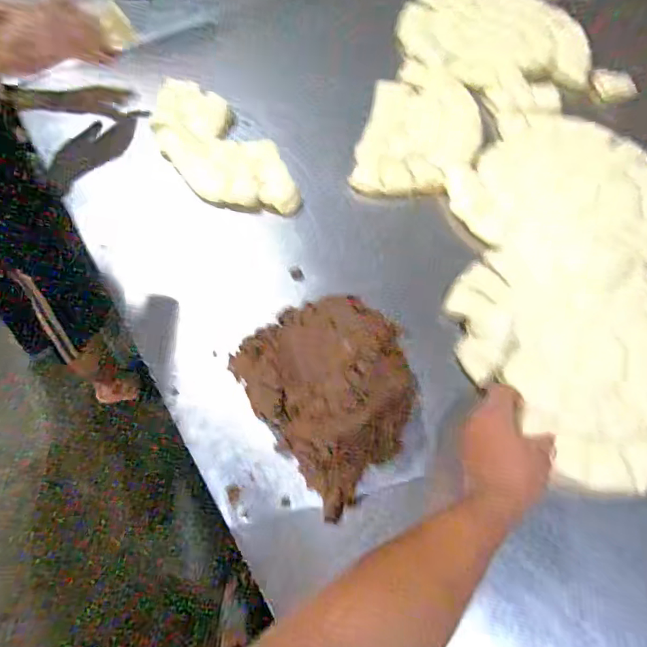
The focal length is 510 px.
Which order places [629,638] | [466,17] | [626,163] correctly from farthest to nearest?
[466,17], [626,163], [629,638]

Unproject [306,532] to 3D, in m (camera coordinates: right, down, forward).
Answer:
(-0.022, 0.216, 0.544)

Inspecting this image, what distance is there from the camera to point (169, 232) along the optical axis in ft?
2.300

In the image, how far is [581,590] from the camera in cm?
53.1

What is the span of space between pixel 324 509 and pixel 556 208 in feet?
1.737

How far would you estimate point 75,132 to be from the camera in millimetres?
782

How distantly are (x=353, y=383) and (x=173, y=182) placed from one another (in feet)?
1.372

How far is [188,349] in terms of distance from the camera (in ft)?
2.032

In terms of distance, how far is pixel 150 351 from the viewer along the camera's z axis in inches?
23.87

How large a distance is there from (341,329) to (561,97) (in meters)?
0.623

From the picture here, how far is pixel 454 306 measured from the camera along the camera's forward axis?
663mm

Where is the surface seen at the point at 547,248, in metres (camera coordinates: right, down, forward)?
(0.297, -0.102, 0.724)

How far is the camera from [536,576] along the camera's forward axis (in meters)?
0.527

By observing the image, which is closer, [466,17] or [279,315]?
[279,315]

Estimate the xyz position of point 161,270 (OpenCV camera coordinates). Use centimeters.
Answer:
(-22.4, -7.2, 67.2)

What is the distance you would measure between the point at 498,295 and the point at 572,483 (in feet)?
0.727

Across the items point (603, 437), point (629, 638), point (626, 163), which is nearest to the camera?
point (629, 638)

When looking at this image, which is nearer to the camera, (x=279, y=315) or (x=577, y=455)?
(x=577, y=455)

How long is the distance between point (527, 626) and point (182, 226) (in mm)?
604

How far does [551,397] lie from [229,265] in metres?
0.419

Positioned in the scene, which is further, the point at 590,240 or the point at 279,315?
the point at 590,240

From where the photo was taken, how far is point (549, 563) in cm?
53.2

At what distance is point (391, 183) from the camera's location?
0.752 meters
